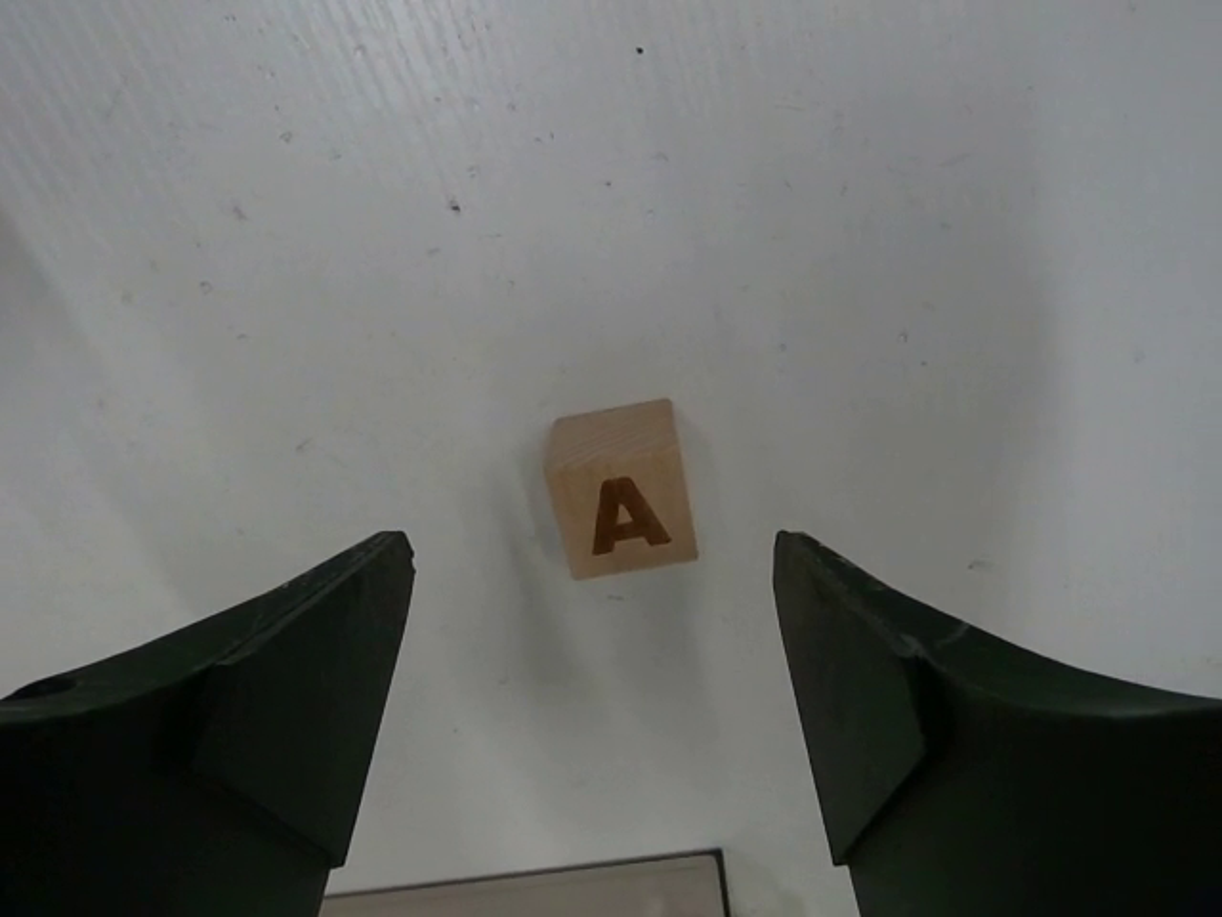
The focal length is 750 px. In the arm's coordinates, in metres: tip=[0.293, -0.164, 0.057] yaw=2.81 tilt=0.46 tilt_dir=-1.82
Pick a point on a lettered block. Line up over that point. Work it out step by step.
Lettered block: pixel (613, 488)
Spot straight below the gripper: (588, 541)
Error right in the picture ≈ 0.005 m
Error up in the picture ≈ 0.010 m
Picture right, in the arm's axes = (cos(yaw), sin(yaw)) = (cos(2.81), sin(2.81)) = (-0.946, 0.326)
Picture up, in the arm's axes = (-sin(yaw), cos(yaw)) = (-0.326, -0.946)
Move = error right × picture right + error up × picture up = 0.005 × (-0.946, 0.326) + 0.010 × (-0.326, -0.946) = (-0.008, -0.008) m
Target = tip + move = (0.293, -0.164) + (-0.008, -0.008) = (0.285, -0.172) m
Distance to move = √((-0.008)² + (-0.008)²) = 0.011 m
Lined up before moving (within 0.02 m)? 0.011 < 0.02, so yes
